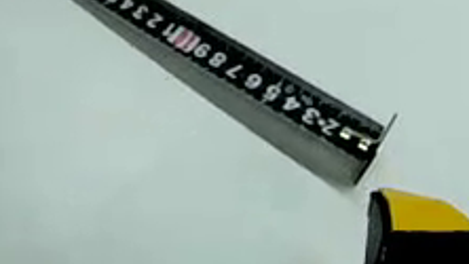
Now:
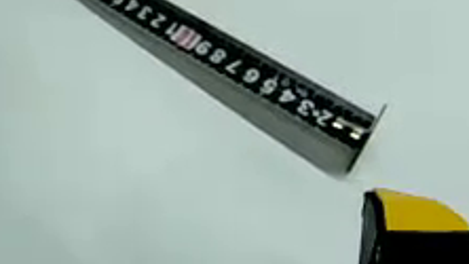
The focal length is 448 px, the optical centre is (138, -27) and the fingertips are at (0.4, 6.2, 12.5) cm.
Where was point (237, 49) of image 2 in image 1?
[238, 53]
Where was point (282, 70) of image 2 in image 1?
[286, 76]
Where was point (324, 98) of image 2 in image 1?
[330, 106]
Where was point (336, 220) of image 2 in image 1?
[341, 233]
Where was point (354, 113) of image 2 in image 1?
[361, 123]
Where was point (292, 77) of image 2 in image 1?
[297, 83]
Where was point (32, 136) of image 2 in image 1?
[20, 138]
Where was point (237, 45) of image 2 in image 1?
[239, 48]
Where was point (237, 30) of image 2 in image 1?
[237, 32]
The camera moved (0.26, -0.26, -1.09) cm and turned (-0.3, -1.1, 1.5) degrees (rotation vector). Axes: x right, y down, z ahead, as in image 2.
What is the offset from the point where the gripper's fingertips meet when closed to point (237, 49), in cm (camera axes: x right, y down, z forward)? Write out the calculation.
Same point in image 1: (238, 53)
Lens distortion: small
With the camera's turn undone = (238, 53) rotated by (0.3, 1.1, -1.5) degrees = (249, 48)
Shift in x = 249 - 237 = 12 px
Pixels from centre = 249 - 138 = 111 px
Depth = (focal length · move right - pixels from centre · move ahead) / shift = (448 · 0.26 - 111 · (-1.09)) / 12 = (116.48 - (-120.99)) / 12 = 237.47 / 12 = 19.8 cm
Right of the camera ≈ 4.5 cm
Down from the camera ≈ 3.5 cm
Offset = (right, down, depth) - fingertips = (4.5, 3.5, 19.8) - (0.4, 6.2, 12.5) = (4.1, -2.7, 7.3) cm
Between the fingers? no
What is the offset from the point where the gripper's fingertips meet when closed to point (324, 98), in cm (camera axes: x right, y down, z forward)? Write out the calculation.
Same point in image 1: (330, 106)
Lens distortion: too large to triangulate
Estimated depth ≈ 17.7 cm
Right of the camera ≈ 8.1 cm
Down from the camera ≈ 5.4 cm
Offset = (right, down, depth) - fingertips = (8.1, 5.4, 17.7) - (0.4, 6.2, 12.5) = (7.7, -0.8, 5.2) cm
Between the fingers? no
